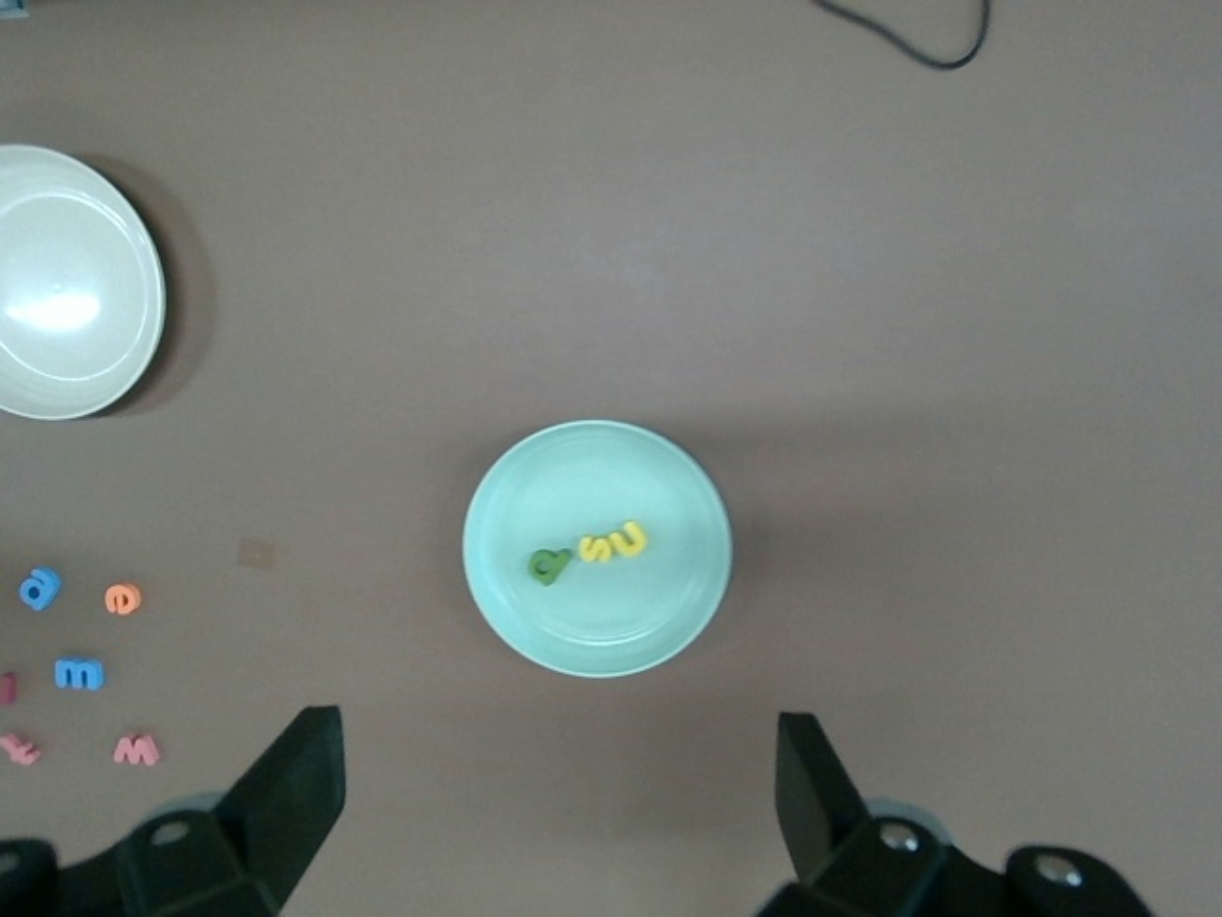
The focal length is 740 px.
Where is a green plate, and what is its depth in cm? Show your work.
Location: (592, 478)
Edge pixels: (463, 549), (732, 549)
Apparent span = 732 - 463 = 269 px
Real span ≈ 20.1 cm
Distance = focal length × real span / apparent span = 740 × 20.1 / 269 = 55.3 cm
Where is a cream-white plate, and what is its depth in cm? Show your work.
Location: (60, 287)
Edge pixels: (83, 163), (83, 415)
Apparent span = 415 - 163 = 252 px
Real span ≈ 18.8 cm
Distance = focal length × real span / apparent span = 740 × 18.8 / 252 = 55.2 cm
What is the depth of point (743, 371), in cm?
54.8
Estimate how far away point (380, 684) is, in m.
0.609
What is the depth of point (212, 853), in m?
0.103
